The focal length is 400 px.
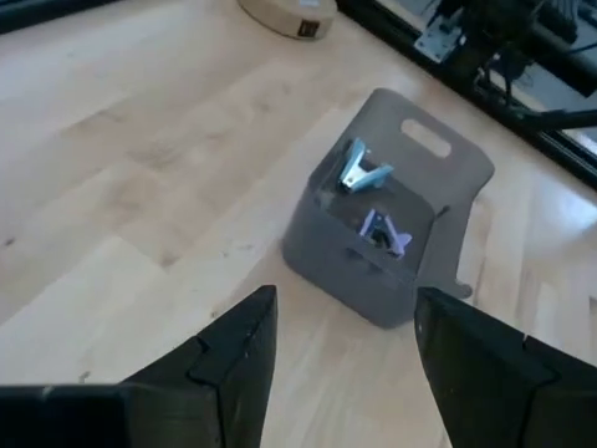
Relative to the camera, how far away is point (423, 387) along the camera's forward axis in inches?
12.27

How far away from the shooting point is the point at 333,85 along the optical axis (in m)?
0.512

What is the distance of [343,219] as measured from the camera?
0.384 meters

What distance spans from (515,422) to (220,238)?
0.278m

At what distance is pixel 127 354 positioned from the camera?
0.249m

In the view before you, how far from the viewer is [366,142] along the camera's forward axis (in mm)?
432

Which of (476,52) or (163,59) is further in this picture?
(476,52)

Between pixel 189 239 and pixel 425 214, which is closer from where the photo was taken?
pixel 189 239

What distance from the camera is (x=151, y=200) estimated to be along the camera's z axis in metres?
0.317

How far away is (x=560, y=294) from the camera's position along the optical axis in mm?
444

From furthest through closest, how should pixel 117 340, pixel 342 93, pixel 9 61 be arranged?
1. pixel 342 93
2. pixel 9 61
3. pixel 117 340

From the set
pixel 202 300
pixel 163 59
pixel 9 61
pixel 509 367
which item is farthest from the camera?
pixel 163 59

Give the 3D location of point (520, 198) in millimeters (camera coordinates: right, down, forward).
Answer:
(295, -34, 527)

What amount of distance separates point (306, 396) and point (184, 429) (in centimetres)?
24.5

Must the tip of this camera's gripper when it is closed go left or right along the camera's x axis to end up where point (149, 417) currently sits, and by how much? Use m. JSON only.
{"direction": "left", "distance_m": 0.027}

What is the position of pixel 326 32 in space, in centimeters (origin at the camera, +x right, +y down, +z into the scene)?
(4.0, -27.4, 57.7)

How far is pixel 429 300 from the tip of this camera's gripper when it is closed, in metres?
0.024

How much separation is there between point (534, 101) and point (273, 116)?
51.8 centimetres

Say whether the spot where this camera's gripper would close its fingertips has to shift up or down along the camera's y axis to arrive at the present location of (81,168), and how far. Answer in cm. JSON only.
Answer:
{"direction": "up", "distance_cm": 6.3}

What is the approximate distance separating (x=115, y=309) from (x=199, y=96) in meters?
0.235

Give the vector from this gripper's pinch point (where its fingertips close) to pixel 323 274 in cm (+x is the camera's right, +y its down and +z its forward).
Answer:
(0.8, 1.9, 20.6)

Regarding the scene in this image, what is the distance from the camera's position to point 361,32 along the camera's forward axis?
62.6 cm

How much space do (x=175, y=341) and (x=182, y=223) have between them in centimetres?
9.4

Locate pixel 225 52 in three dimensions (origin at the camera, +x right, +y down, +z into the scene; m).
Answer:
(-0.083, -0.196, 0.464)

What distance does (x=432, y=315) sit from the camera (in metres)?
0.092

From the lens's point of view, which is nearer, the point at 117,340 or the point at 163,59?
the point at 117,340

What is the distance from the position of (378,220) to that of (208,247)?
0.170 meters
